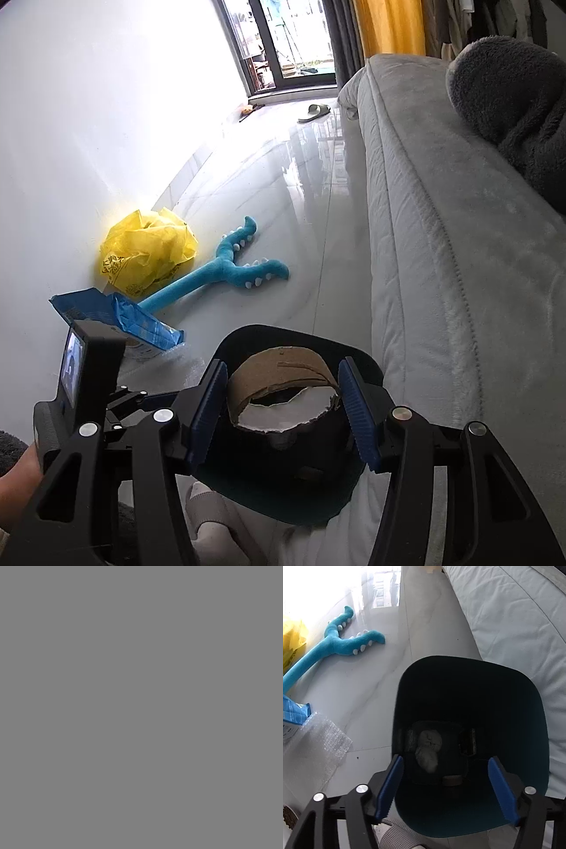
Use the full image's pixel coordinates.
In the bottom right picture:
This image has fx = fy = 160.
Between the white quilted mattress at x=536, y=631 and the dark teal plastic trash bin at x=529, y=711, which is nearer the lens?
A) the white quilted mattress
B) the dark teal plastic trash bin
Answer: A) the white quilted mattress
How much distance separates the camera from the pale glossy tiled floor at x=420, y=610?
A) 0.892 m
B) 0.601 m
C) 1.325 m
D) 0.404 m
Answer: B) 0.601 m
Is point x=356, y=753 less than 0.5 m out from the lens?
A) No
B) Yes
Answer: B) Yes
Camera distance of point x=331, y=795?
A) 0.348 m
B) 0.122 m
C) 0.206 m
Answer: A) 0.348 m
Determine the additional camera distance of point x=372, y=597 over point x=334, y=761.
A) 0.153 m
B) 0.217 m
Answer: B) 0.217 m
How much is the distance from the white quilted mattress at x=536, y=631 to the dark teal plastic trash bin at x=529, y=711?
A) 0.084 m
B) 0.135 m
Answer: B) 0.135 m
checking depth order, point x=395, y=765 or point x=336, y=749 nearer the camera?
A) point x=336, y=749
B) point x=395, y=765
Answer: B) point x=395, y=765
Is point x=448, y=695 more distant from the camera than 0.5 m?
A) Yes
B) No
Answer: B) No
